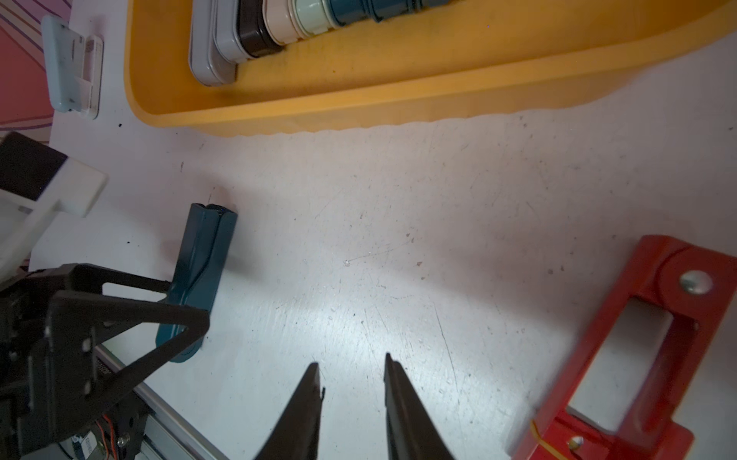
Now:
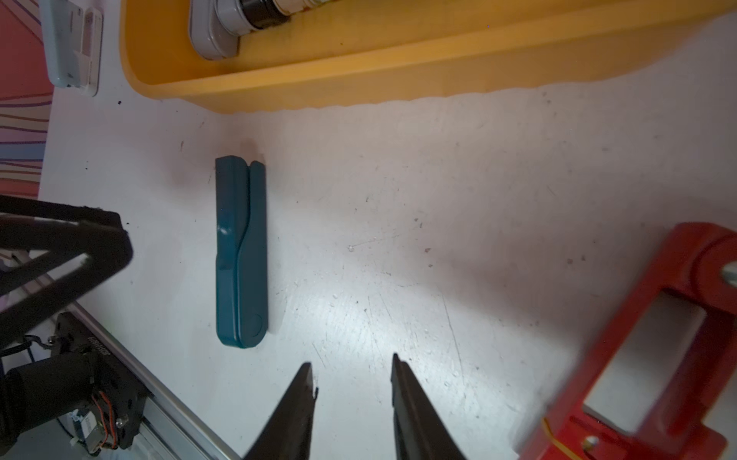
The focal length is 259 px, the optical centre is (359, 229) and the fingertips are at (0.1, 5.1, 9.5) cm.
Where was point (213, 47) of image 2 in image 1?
[212, 75]
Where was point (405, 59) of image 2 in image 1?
[392, 96]
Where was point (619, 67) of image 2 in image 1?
[586, 96]
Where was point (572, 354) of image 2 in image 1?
[556, 358]
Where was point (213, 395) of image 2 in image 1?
[215, 410]
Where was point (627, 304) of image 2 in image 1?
[603, 310]
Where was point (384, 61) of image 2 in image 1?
[373, 98]
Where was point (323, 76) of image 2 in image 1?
[318, 110]
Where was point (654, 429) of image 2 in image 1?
[632, 427]
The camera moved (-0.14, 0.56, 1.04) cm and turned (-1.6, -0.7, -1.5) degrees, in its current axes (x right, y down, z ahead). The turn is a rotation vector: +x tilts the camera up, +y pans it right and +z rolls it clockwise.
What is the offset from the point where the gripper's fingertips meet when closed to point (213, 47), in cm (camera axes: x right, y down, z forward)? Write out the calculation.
Same point in image 1: (212, 75)
Lens distortion: small
Corrected for the turn = (212, 75) rotated by (1.6, 0.7, 1.5) degrees = (218, 62)
Shift in y = 62 − 47 = 15 px
Pixels from centre = 62 − 229 = -167 px
Depth = (focal length × move down − pixels from centre × move ahead) / shift = (259 × 0.56 − (-167) × 1.04) / 15 = (145.04 − (-173.68)) / 15 = 318.72 / 15 = 21.2 cm
Right of the camera ≈ -11.9 cm
Down from the camera ≈ -13.9 cm
Offset = (right, down, depth) − fingertips = (-11.9, -13.9, 21.2) − (0.1, 5.1, 9.5) = (-12.0, -19.0, 11.7) cm
If I closed now, would that point be between the fingertips? no
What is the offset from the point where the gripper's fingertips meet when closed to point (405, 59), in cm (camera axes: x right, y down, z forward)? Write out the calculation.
Same point in image 1: (392, 96)
Lens distortion: small
Corrected for the turn = (392, 96) rotated by (1.6, 0.7, 1.5) degrees = (399, 87)
Shift in y = 87 − 59 = 28 px
Pixels from centre = 87 − 229 = -142 px
Depth = (focal length × move down − pixels from centre × move ahead) / shift = (259 × 0.56 − (-142) × 1.04) / 28 = (145.04 − (-147.68)) / 28 = 292.72 / 28 = 10.5 cm
Right of the camera ≈ 1.9 cm
Down from the camera ≈ -6.4 cm
Offset = (right, down, depth) − fingertips = (1.9, -6.4, 10.5) − (0.1, 5.1, 9.5) = (1.8, -11.5, 1.0) cm
If I closed now, would that point be between the fingertips? no
